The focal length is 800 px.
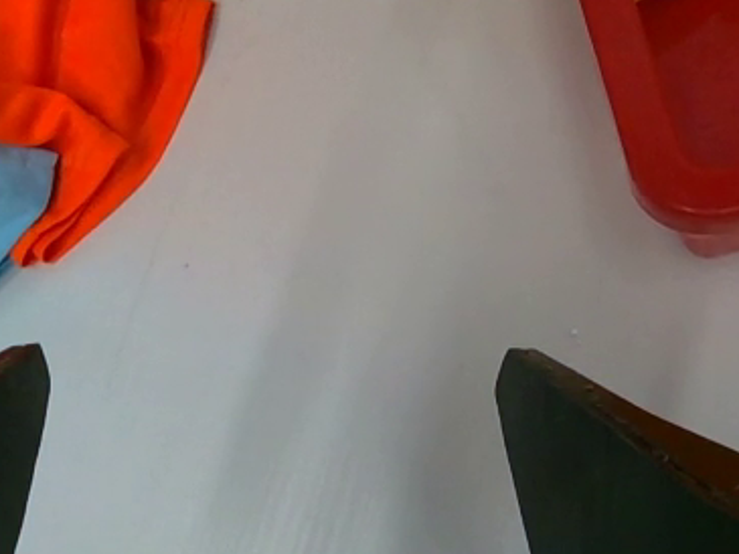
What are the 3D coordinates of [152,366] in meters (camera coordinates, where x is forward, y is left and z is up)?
(0.345, 0.097, -0.040)

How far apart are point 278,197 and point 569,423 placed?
0.249m

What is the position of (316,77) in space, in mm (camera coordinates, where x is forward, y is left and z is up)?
(373, 25, 91)

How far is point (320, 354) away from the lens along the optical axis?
319mm

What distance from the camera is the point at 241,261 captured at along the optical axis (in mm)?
350

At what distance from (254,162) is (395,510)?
6.76 inches

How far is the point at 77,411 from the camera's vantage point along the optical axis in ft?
1.150

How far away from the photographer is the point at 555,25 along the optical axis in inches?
13.37

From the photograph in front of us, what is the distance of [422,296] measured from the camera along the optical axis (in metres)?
0.315

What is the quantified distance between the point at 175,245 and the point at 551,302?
0.172m

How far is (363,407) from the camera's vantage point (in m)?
0.305

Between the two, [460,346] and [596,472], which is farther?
[460,346]

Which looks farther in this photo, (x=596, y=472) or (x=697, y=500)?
(x=596, y=472)

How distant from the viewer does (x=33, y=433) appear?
0.444ft

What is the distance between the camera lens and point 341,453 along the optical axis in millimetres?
301

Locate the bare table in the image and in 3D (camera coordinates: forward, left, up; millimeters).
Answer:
(272, 364), at (326, 41, -37)

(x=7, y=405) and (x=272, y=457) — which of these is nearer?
(x=7, y=405)

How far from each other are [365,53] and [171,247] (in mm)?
125
